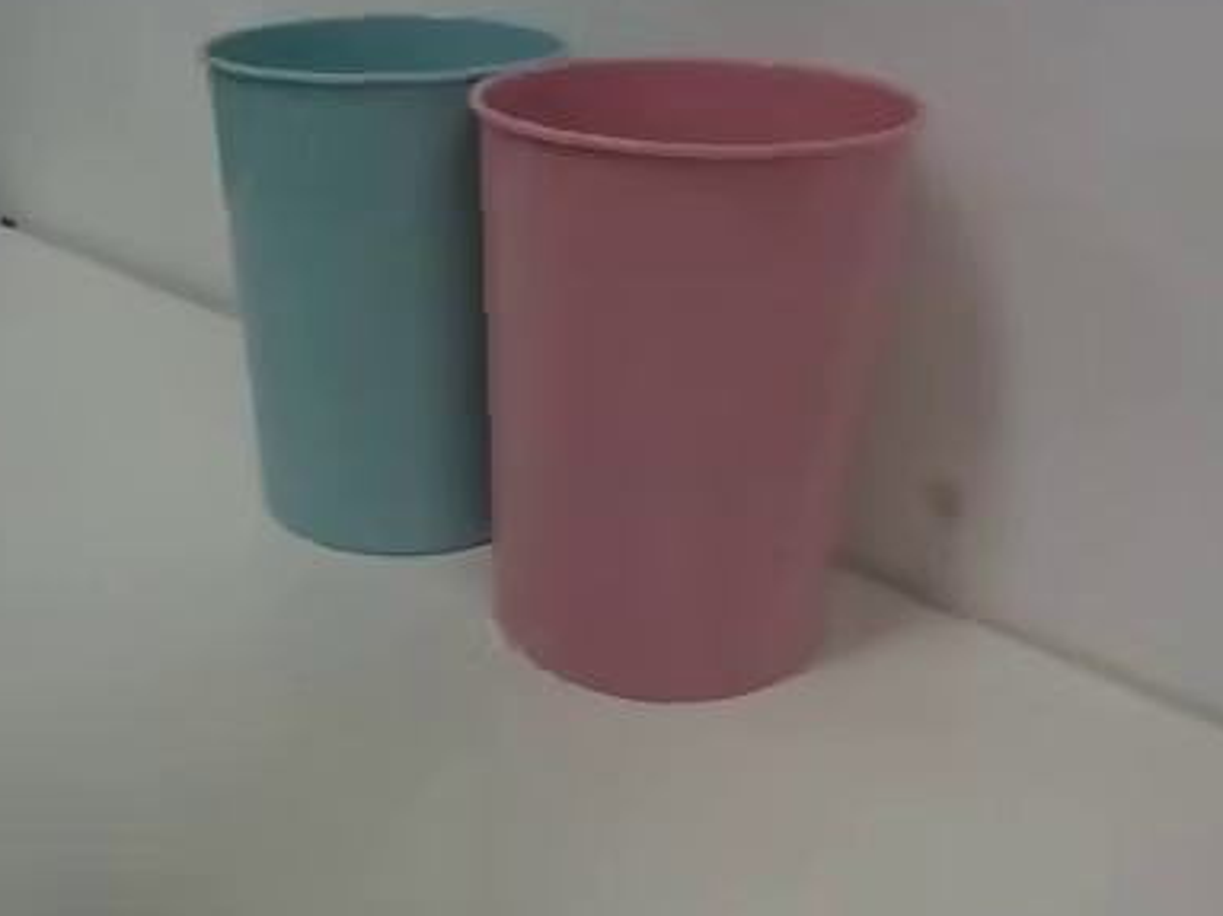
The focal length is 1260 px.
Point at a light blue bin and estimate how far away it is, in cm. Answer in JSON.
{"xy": [349, 183], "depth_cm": 51.3}
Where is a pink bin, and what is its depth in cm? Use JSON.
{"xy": [684, 317], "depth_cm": 43.0}
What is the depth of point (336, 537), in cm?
61.8
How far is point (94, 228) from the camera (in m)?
0.977
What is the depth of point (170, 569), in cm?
60.5
